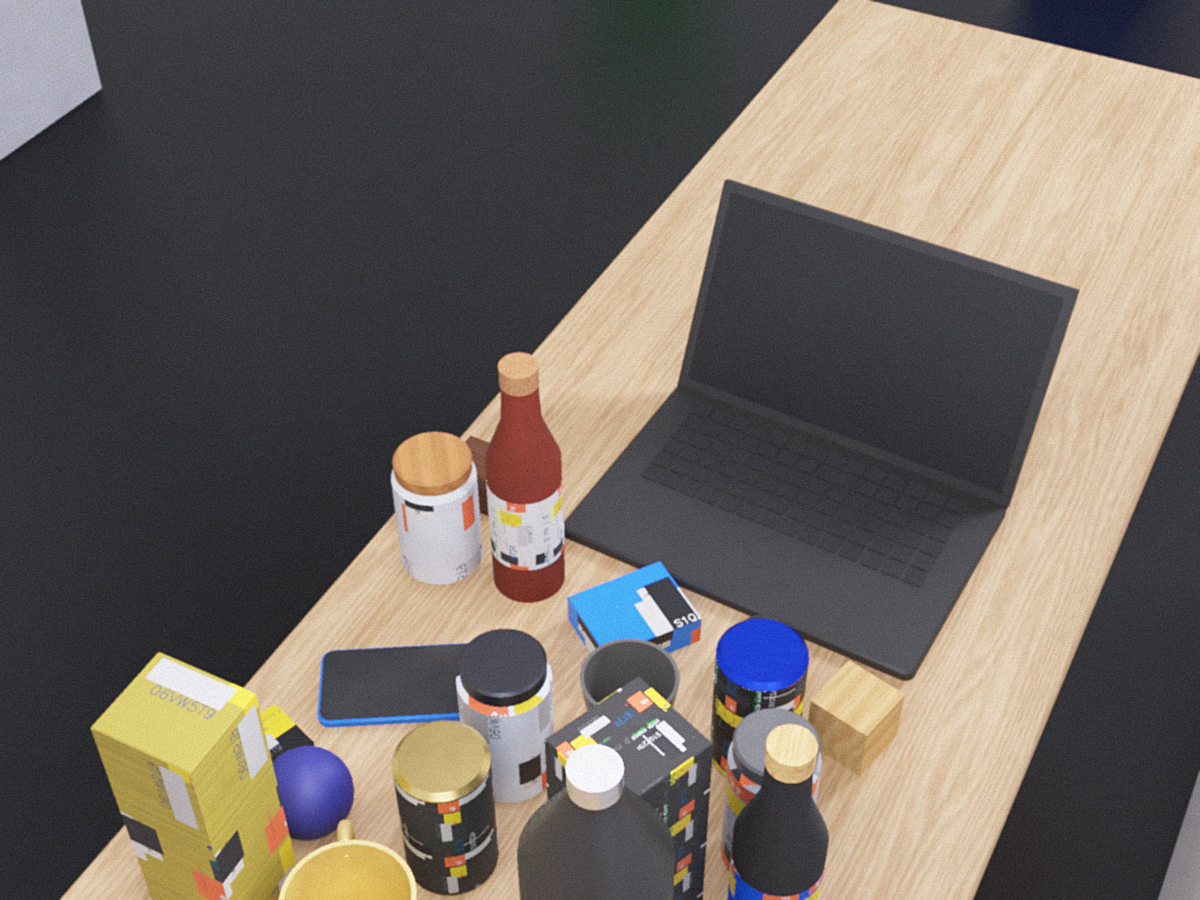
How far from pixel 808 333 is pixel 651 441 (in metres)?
0.170

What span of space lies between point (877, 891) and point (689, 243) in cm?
77.4

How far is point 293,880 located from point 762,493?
1.807ft

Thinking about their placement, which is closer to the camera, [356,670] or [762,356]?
[356,670]

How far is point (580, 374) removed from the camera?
1.570 m

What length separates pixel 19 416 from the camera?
104.33 inches

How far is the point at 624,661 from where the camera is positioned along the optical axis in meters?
1.230

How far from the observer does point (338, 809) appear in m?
1.165

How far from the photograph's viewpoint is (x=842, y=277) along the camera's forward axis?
1436mm

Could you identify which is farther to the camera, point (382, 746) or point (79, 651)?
point (79, 651)

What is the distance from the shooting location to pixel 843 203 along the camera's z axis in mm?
1772

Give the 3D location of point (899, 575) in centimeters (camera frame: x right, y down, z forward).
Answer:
(24.7, 10.4, 136.2)

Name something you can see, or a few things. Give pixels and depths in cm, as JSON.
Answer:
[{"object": "ball", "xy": [313, 791], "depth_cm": 115.4}, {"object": "box", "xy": [196, 785], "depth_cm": 99.5}]

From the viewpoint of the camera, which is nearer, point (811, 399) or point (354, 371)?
point (811, 399)

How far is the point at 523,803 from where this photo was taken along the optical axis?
121.7 centimetres

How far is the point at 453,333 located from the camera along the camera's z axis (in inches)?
110.09

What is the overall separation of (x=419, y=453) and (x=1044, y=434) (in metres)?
0.580

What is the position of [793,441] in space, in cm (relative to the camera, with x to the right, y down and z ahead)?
(17.4, -0.8, 148.1)
